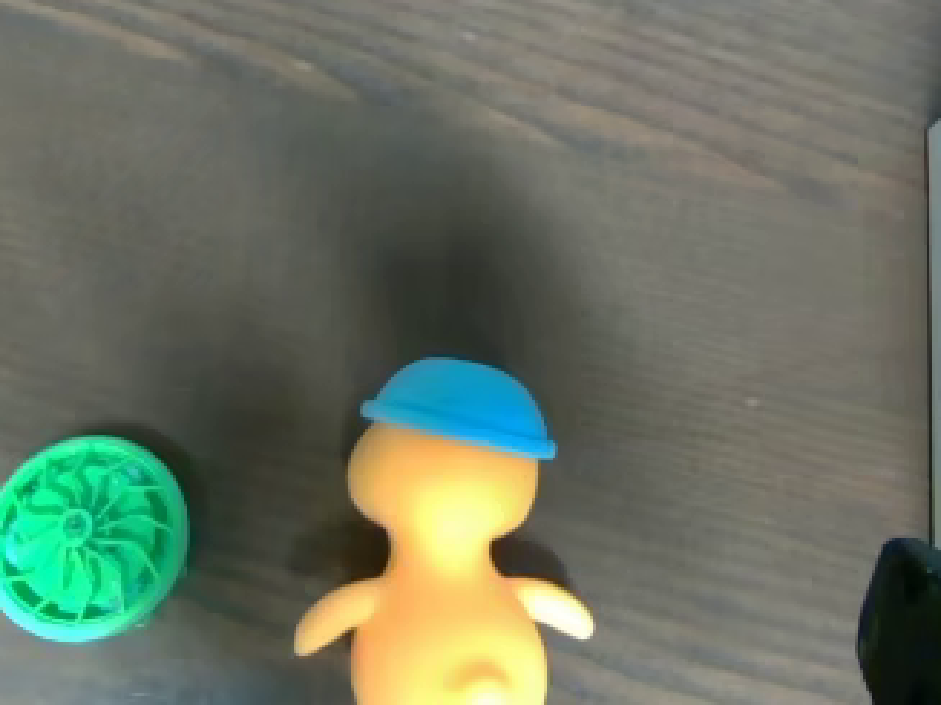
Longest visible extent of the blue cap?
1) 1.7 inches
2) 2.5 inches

1

